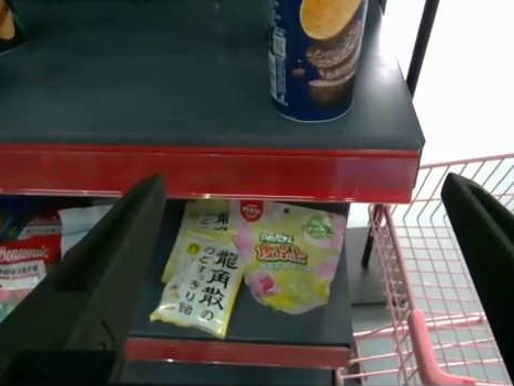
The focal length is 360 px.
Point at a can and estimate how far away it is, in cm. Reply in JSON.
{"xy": [315, 26], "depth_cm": 21.4}
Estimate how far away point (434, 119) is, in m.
1.91
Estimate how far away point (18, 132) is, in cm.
27.8
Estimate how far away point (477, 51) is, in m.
2.29
